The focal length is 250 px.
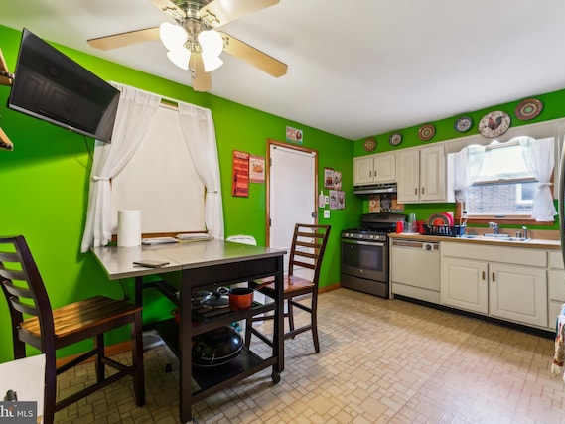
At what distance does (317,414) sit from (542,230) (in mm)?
3103

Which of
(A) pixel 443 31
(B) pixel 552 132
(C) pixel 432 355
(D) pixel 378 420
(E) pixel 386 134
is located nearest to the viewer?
(D) pixel 378 420

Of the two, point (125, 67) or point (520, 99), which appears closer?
point (125, 67)

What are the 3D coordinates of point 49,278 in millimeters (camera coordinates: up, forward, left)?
(-504, 1946, 1770)

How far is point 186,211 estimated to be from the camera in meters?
2.61

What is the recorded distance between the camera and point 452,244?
2.96m

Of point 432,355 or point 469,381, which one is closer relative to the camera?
point 469,381

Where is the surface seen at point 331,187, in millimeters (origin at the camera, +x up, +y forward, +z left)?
(407, 4101, -800)

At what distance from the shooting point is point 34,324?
140 cm

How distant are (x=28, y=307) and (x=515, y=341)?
3712mm

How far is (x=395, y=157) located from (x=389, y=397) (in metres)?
3.21

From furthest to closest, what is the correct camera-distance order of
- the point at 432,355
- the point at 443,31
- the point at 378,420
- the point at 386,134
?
1. the point at 386,134
2. the point at 432,355
3. the point at 443,31
4. the point at 378,420

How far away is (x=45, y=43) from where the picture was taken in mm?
1446

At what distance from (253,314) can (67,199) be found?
1.75 m

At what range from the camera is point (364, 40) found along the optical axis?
1905mm

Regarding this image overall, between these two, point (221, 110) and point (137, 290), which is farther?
point (221, 110)

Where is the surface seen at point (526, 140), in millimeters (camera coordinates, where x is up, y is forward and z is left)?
(811, 2814, -2770)

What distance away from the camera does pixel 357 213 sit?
4.55 metres

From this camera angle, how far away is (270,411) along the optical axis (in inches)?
61.0

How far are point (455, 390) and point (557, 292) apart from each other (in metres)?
1.55

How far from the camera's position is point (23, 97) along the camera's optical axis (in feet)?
4.77

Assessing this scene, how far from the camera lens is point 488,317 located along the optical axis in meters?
2.76

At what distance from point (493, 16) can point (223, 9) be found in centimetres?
174
